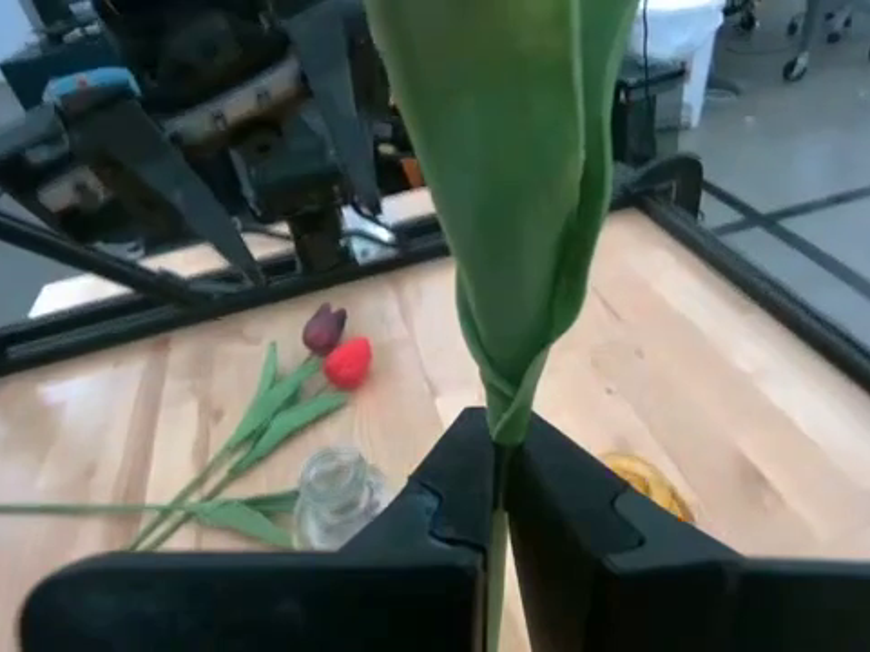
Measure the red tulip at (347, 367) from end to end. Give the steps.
Physical size: about 4.0 cm
Edge pixels: (347, 341), (347, 388)
Apparent size = 388 - 341 = 47 px
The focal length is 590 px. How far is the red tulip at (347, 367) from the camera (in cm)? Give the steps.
Distance = focal length * physical size / apparent size = 590 * 4.0 / 47 = 50.2 cm
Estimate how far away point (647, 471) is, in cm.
28.7
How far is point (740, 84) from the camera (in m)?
3.216
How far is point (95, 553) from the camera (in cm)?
41.1
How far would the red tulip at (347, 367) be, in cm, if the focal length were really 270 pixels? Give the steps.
Distance = focal length * physical size / apparent size = 270 * 4.0 / 47 = 23.0 cm
